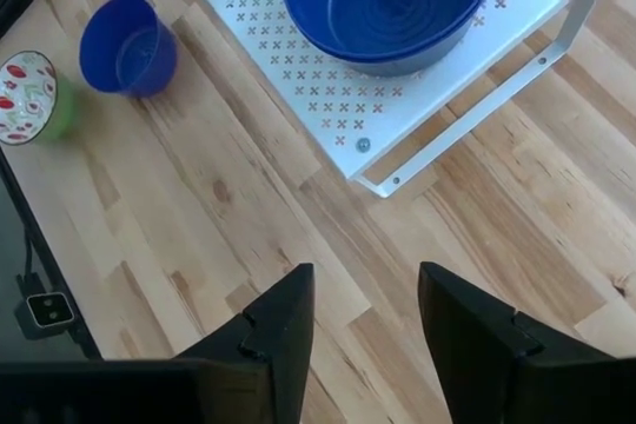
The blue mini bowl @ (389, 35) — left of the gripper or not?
No.

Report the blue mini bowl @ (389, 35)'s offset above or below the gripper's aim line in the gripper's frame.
It's 76 mm up in the gripper's frame.

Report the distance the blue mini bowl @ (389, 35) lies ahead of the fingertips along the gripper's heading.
About 166 mm along the axis.

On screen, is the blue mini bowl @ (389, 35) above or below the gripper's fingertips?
The blue mini bowl @ (389, 35) appears above the gripper's fingertips in the image.

